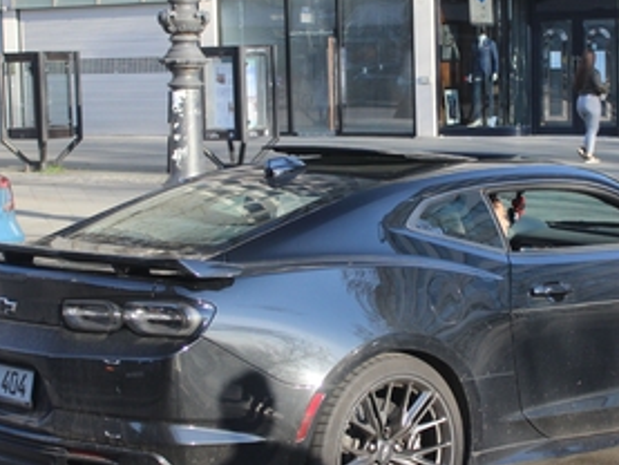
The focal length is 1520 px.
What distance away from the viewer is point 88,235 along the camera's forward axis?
20.8ft

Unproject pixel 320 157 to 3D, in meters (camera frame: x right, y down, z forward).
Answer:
(0.05, -0.33, 6.78)

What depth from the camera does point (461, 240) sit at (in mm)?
6084

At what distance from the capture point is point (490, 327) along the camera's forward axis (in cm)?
592

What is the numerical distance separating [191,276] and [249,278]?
233 millimetres

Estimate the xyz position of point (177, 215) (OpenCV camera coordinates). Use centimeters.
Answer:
(-54, -7, 630)

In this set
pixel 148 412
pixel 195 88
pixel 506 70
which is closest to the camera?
pixel 148 412

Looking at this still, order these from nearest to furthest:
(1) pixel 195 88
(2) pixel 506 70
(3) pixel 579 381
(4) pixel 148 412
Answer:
1. (4) pixel 148 412
2. (3) pixel 579 381
3. (1) pixel 195 88
4. (2) pixel 506 70

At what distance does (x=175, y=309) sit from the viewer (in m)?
5.31

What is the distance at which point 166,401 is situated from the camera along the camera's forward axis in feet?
17.2

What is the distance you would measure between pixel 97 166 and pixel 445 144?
6.39 meters

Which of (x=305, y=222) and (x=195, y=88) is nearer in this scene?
(x=305, y=222)

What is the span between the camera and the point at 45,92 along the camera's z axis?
23670 millimetres

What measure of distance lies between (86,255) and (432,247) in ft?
4.41

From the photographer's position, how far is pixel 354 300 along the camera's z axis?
557 centimetres

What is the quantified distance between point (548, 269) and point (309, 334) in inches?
50.4

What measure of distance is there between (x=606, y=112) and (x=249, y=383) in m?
24.0

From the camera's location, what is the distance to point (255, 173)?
21.8 ft

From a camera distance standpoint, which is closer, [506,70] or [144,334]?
[144,334]

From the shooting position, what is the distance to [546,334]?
610cm

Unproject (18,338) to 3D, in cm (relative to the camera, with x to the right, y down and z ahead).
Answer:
(-107, 39, 567)

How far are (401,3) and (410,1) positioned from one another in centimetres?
26

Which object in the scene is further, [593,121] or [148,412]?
[593,121]
